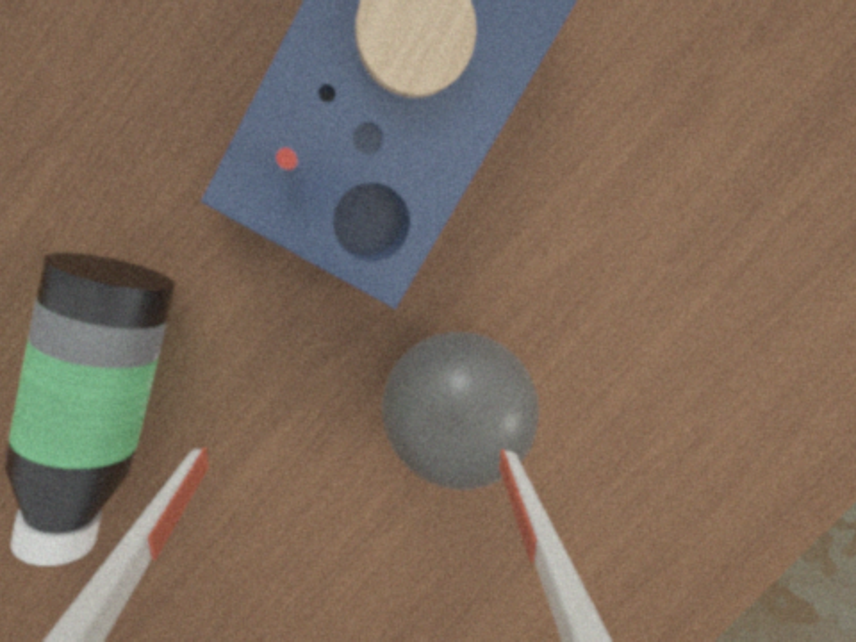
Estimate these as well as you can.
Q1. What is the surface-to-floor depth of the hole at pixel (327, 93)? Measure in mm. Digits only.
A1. 12

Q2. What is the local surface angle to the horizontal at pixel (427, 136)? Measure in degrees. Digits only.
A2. 0

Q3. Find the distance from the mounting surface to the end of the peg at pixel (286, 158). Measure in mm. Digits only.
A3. 14

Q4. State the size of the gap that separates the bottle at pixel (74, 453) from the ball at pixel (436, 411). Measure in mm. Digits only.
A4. 91

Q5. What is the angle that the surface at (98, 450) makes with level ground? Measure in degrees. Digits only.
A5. 38

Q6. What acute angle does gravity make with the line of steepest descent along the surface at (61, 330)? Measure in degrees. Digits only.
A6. 75

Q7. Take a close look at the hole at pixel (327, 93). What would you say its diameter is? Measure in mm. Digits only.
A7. 6

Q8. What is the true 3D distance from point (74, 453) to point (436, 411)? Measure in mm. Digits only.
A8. 133

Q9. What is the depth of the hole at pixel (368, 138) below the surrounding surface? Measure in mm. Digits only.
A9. 4

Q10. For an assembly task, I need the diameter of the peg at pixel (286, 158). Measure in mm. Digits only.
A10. 6

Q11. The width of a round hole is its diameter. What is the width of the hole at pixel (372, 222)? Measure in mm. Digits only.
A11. 29

